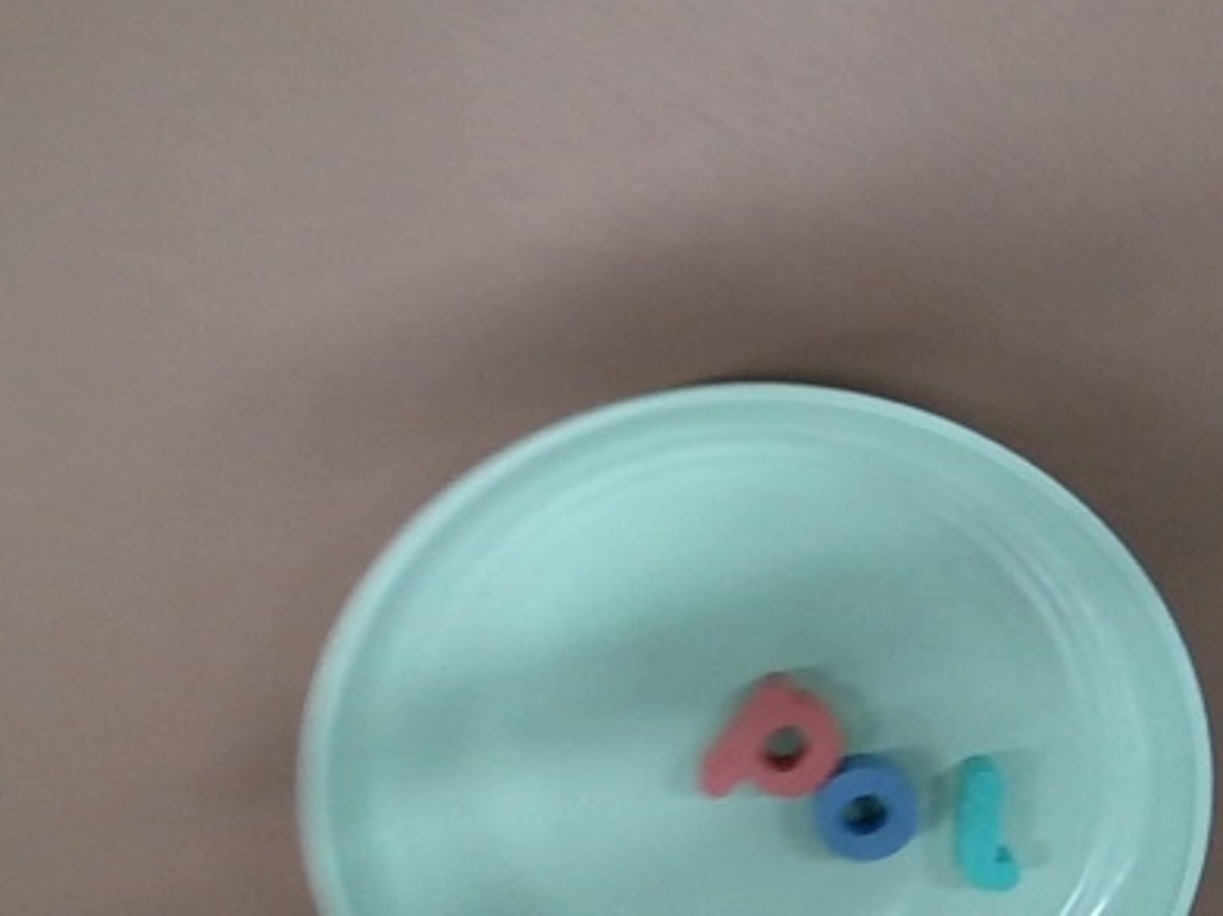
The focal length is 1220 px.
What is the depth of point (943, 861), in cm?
28.8
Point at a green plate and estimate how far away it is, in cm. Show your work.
Location: (545, 770)
Endpoints: (298, 787), (1212, 787)
Size in the image = 1212 − 298 = 914 px
Physical size ≈ 19.7 cm
Distance from the camera = focal length × physical size ÷ size in the image = 1220 × 19.7 ÷ 914 = 26.3 cm
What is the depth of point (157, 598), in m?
0.28
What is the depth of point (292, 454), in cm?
27.2
